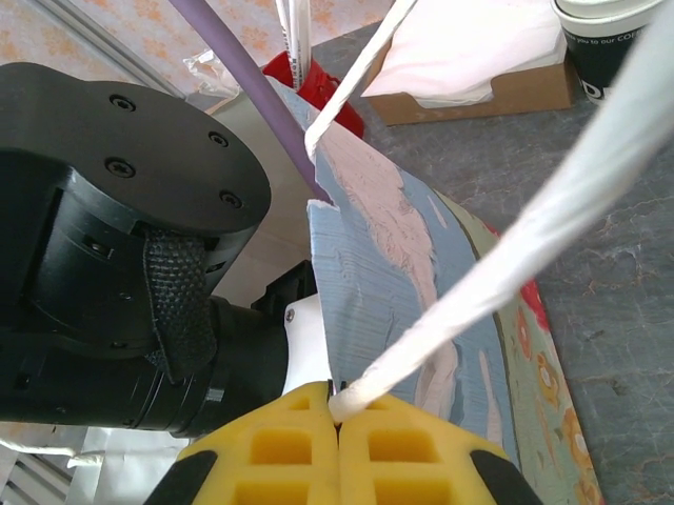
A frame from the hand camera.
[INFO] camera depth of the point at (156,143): 105mm.
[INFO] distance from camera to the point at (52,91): 95mm.
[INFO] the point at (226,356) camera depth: 163mm.
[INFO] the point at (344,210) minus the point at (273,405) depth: 37mm.
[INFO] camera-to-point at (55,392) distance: 130mm.
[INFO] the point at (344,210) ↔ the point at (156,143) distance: 52mm.
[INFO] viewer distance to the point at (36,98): 91mm.
